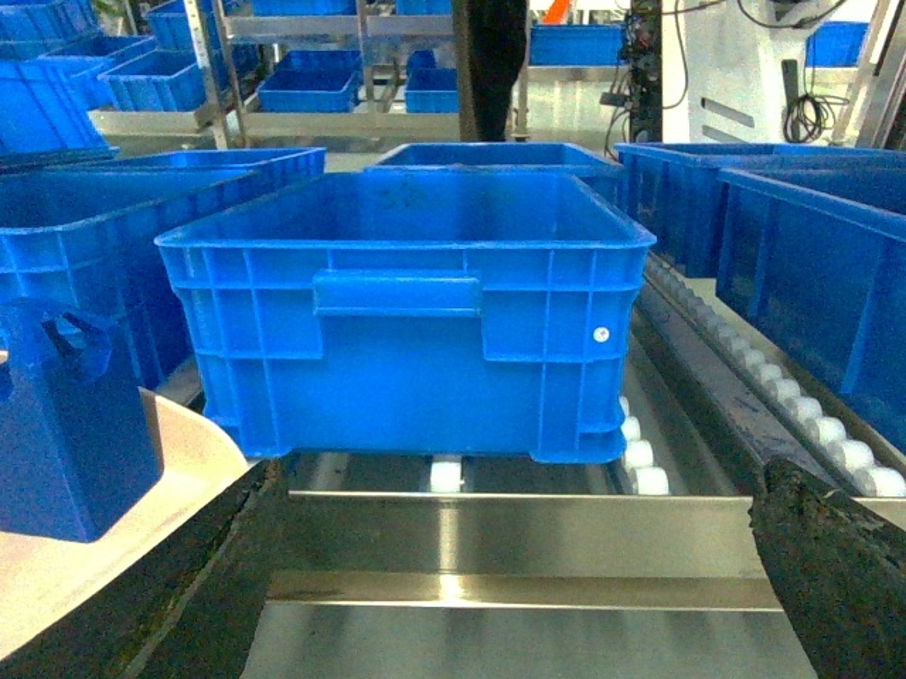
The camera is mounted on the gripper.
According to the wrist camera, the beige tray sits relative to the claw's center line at 5 inches down.
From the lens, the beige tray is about 9 inches away.
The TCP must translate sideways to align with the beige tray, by 7 inches left.
